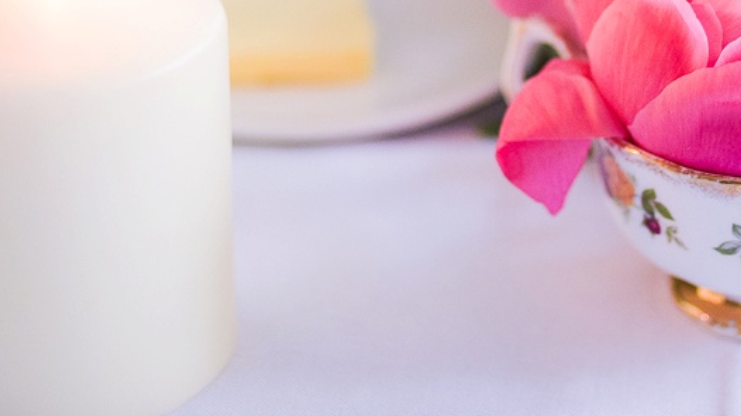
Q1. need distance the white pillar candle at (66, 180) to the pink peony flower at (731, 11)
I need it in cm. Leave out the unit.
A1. 14.2

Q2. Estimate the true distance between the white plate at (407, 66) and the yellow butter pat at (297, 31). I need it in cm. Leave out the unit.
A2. 3.5

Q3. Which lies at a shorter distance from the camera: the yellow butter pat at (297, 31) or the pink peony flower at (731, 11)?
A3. pink peony flower

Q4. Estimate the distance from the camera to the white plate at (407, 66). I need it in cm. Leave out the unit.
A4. 58.3

